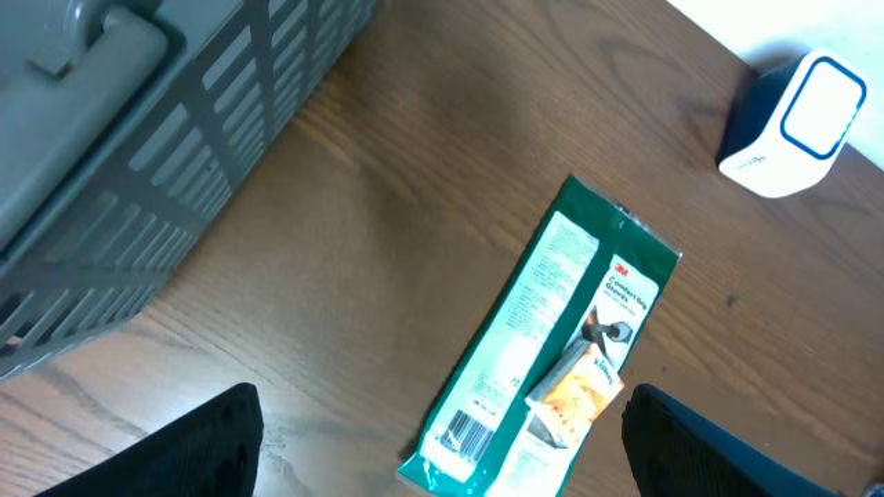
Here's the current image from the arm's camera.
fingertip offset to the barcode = right: 0.7 inches; down: 8.7 inches; forward: 7.4 inches
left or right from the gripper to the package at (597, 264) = right
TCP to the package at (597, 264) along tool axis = 11.7 inches
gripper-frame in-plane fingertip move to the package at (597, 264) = right: 5.5 inches; down: 4.8 inches
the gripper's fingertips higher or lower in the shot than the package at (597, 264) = lower
